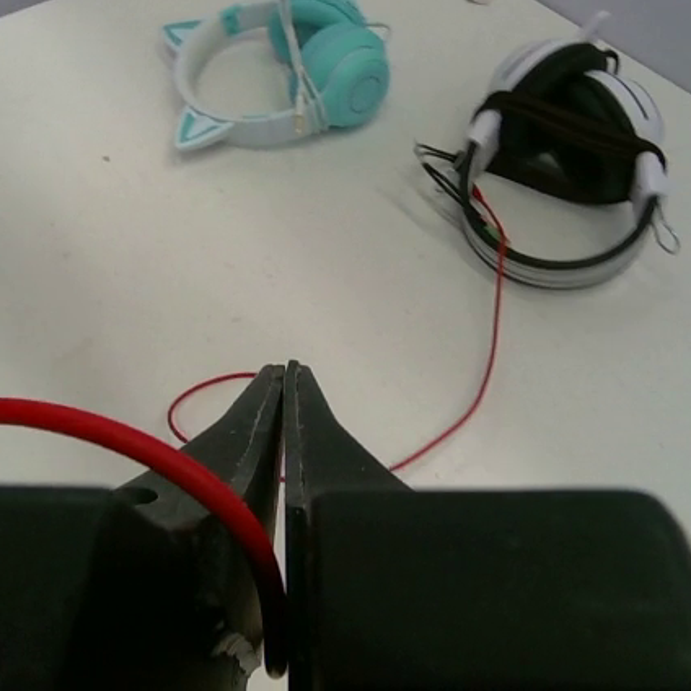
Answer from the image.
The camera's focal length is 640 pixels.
- Would the left-right distance between the headphones at (x=320, y=35) and the black ear cup at (x=602, y=178) start shrinking if the headphones at (x=320, y=35) rolled toward the left of the picture?
- no
- Supposing the image were spun a quarter turn twice, would the black ear cup at (x=602, y=178) lie to the right or left of the headphones at (x=320, y=35)?
- left
